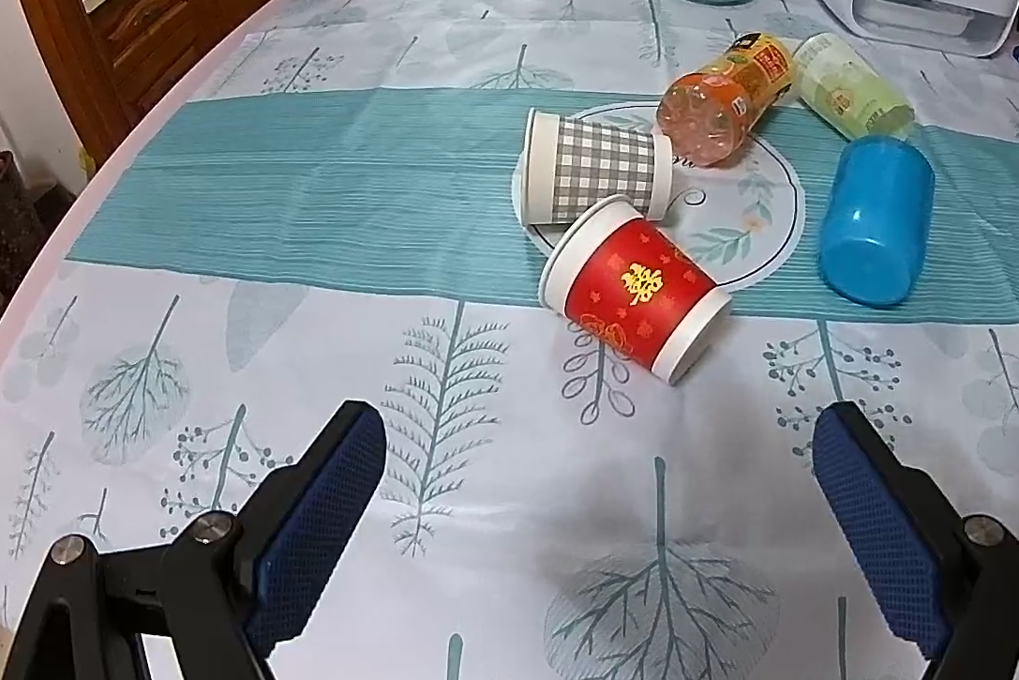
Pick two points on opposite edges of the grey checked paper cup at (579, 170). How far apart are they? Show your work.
True span ≈ 8.8 cm
Endpoints: (519, 167), (672, 175)
Apparent span = √((672 − 519)² + (175 − 167)²) = 153 px
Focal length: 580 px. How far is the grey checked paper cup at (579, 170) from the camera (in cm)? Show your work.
Depth = focal length × true span ÷ apparent span = 580 × 8.8 ÷ 153 = 33.4 cm
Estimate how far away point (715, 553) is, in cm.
22.7
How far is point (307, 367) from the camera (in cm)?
28.9
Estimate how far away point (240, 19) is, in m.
1.470
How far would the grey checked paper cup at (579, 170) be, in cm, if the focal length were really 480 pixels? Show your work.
Depth = focal length × true span ÷ apparent span = 480 × 8.8 ÷ 153 = 27.6 cm
